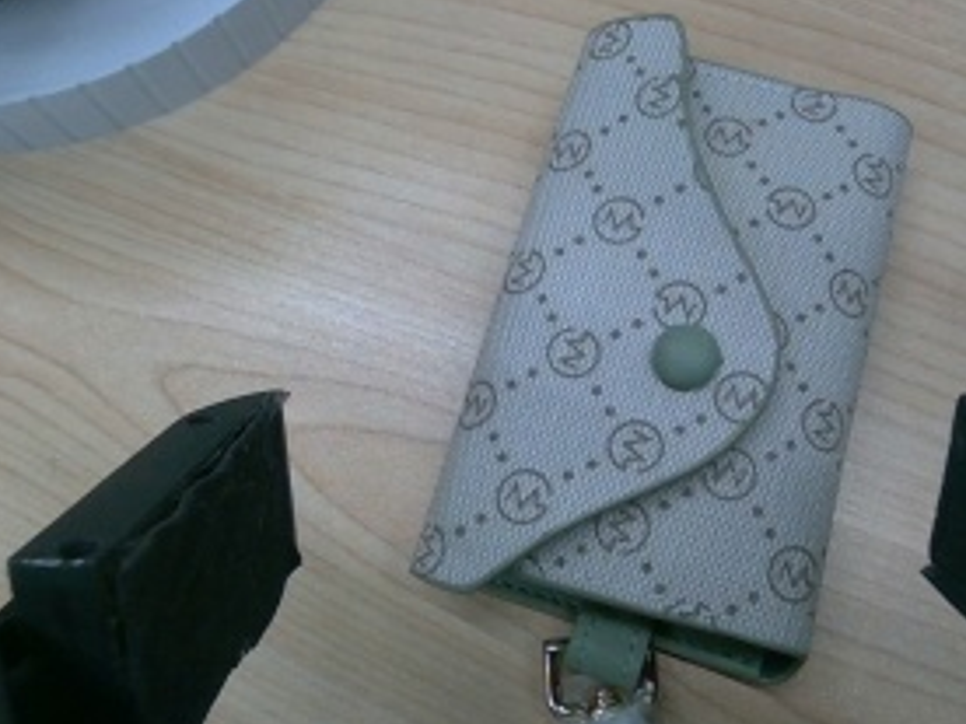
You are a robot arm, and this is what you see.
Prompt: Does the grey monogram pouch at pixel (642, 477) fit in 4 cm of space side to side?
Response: No.

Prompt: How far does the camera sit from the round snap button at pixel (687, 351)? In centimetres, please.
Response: Roughly 11.8 cm.

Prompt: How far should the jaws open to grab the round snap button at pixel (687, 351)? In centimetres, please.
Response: Roughly 1.1 cm.

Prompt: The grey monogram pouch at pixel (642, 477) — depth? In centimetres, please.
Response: Roughly 11.4 cm.

